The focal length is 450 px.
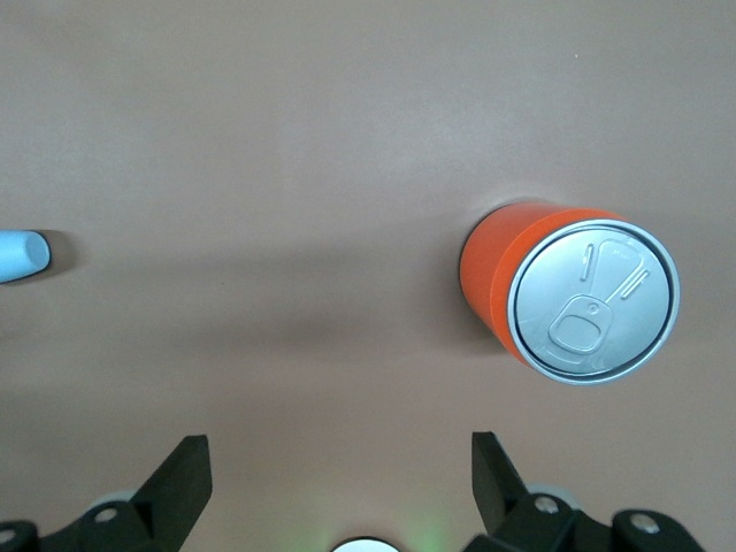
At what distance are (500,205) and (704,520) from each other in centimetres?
60.5

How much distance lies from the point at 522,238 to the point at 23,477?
83.9 centimetres

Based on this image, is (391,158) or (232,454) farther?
(232,454)

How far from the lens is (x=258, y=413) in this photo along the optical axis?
2.224ft

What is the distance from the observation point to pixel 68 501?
2.355ft

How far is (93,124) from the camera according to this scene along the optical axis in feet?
1.947

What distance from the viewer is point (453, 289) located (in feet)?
2.072

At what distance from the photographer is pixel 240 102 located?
58.4 cm

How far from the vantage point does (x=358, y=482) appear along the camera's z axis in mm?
700

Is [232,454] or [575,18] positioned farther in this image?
[232,454]

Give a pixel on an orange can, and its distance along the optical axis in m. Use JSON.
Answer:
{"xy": [570, 294], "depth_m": 0.424}

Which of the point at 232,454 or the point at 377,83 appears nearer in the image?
the point at 377,83

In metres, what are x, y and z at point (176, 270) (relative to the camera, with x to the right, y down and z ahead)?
(-0.278, -0.010, 0.634)

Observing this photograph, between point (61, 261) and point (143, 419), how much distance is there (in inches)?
10.40

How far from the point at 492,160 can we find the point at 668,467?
548mm

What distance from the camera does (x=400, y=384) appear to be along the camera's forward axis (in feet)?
2.176

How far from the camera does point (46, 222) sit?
0.623m

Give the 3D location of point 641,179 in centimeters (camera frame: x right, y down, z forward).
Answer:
(36.4, -13.2, 59.4)
